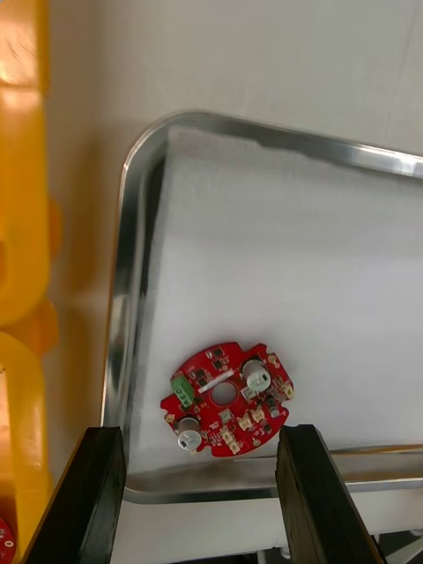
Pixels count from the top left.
If you measured from the camera, how much farther would point (389, 387) be than point (172, 224)?
a: 4.7 cm b: 13.5 cm c: 2.8 cm d: 8.0 cm
d

Roughly how far is point (197, 23) from point (359, 377) in the actual scene?
a: 26.9 cm b: 13.3 cm
a

Which would the camera see as farther away: point (249, 275) or point (359, 377)?
a: point (359, 377) b: point (249, 275)
a

Tell me whether point (19, 360) is closer to the camera than point (167, 395).
a: Yes b: No
a

Tell me if point (197, 23) is nearer to the camera than 10 cm.
a: Yes b: No
b

